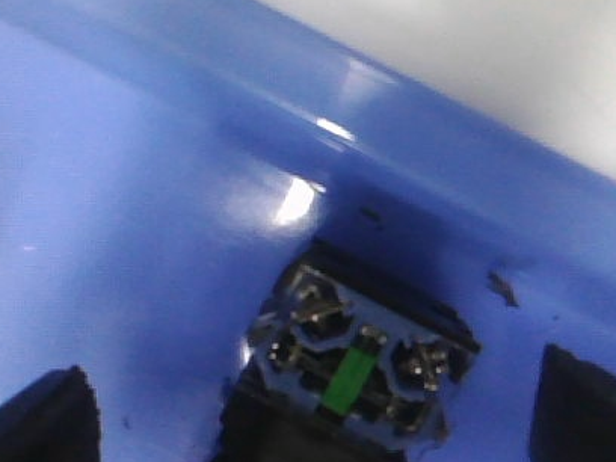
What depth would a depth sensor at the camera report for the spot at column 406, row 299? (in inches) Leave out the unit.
5.1
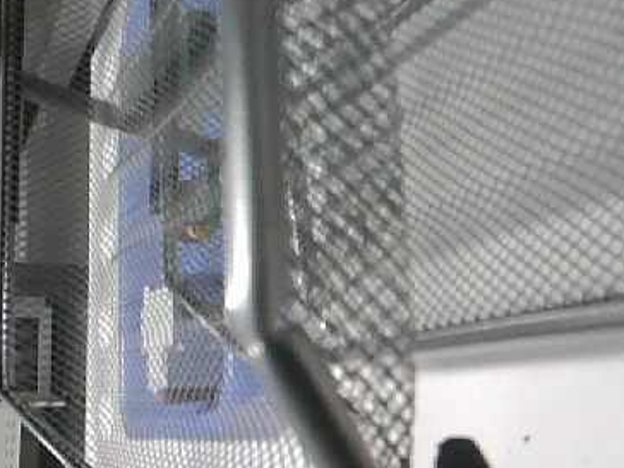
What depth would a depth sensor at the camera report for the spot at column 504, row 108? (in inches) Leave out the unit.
9.2
